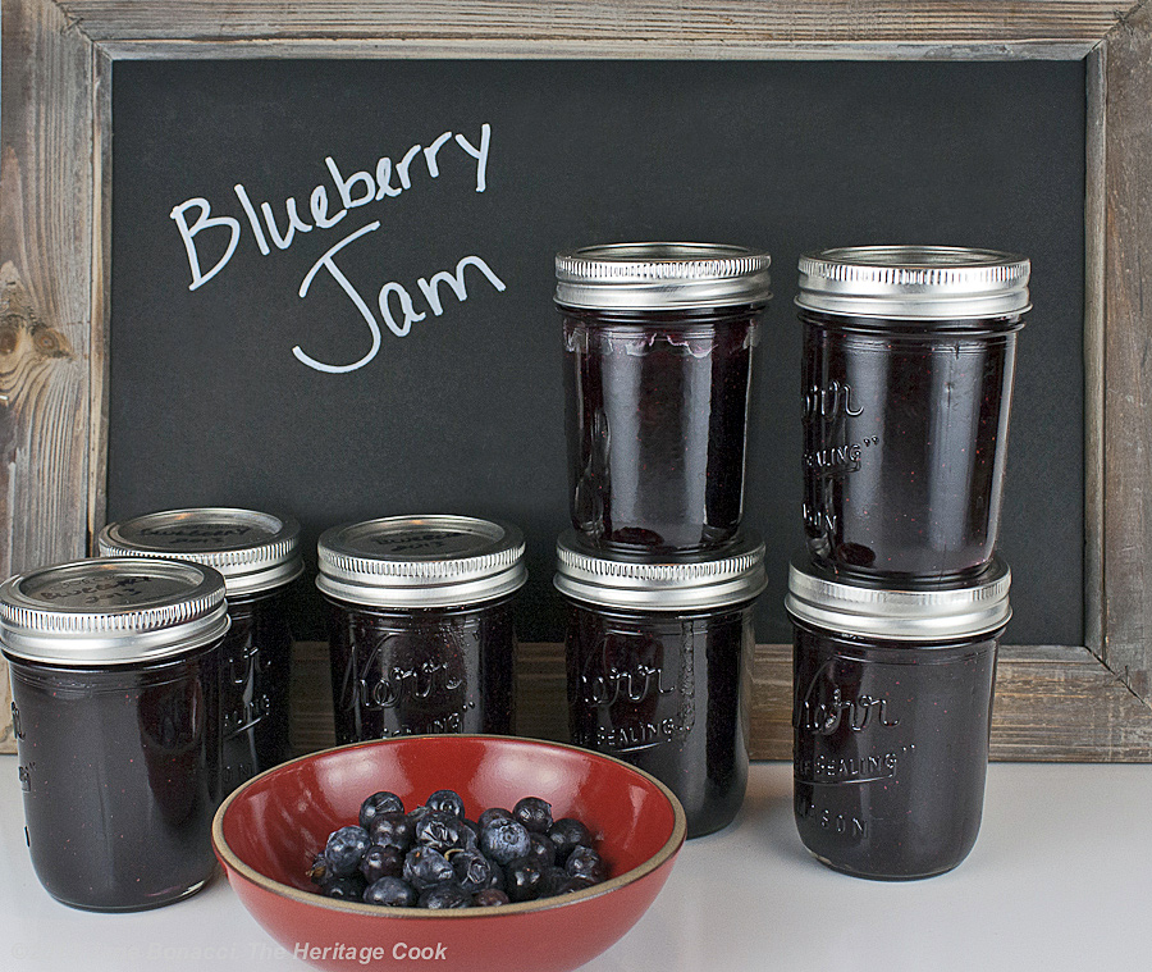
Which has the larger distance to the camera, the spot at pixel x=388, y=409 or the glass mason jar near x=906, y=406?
the spot at pixel x=388, y=409
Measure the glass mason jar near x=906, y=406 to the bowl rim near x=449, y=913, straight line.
209 millimetres
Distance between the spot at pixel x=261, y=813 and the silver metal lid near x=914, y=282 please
262 millimetres
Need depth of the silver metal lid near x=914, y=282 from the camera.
585 millimetres
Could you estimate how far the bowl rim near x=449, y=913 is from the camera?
523 millimetres
